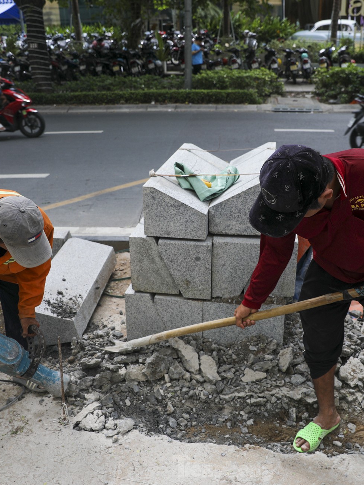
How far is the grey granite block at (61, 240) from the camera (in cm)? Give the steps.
Opposite edges: (57, 227), (53, 257)
True span ≈ 25.8 cm
Apparent span = √((57 - 53)² + (257 - 227)²) = 30 px
Focal length ≈ 480 px
Depth = focal length × true span / apparent span = 480 × 25.8 / 30 = 412.8 cm
